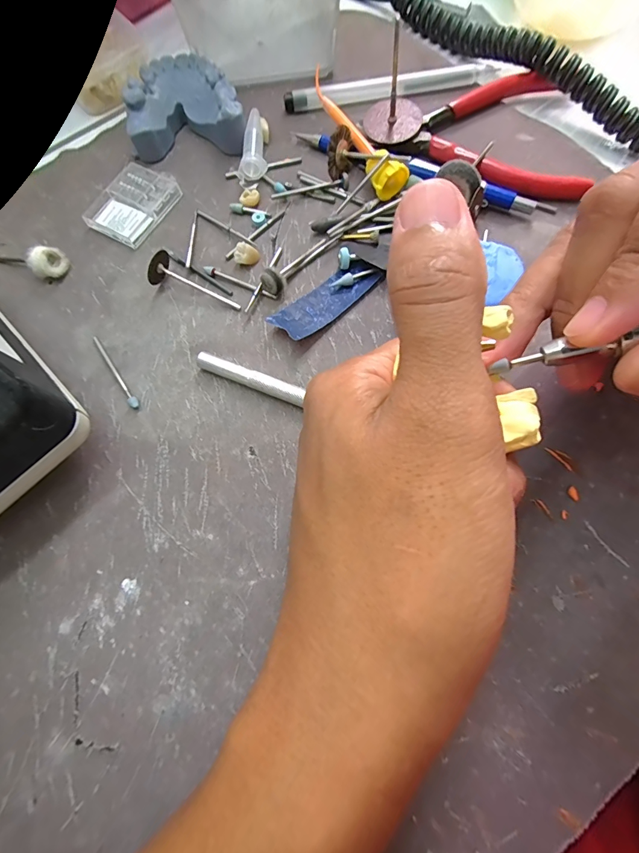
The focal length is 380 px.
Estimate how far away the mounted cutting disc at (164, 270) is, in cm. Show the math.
Edges: (156, 251), (238, 312)
Physical size ≈ 5.0 cm
Apparent size = sqrt((238 - 156)^2 + (312 - 251)^2) = 102 px
Distance from the camera = focal length * physical size / apparent size = 380 * 5.0 / 102 = 18.6 cm
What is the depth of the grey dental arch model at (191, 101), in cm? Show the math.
Edges: (125, 107), (242, 107)
Physical size ≈ 6.7 cm
Apparent size = 242 - 125 = 117 px
Distance from the camera = focal length * physical size / apparent size = 380 * 6.7 / 117 = 21.8 cm
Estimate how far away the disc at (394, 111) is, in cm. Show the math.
Edges: (400, 22), (365, 133)
Physical size ≈ 6.1 cm
Apparent size = sqrt((400 - 365)^2 + (133 - 22)^2) = 116 px
Distance from the camera = focal length * physical size / apparent size = 380 * 6.1 / 116 = 20.0 cm
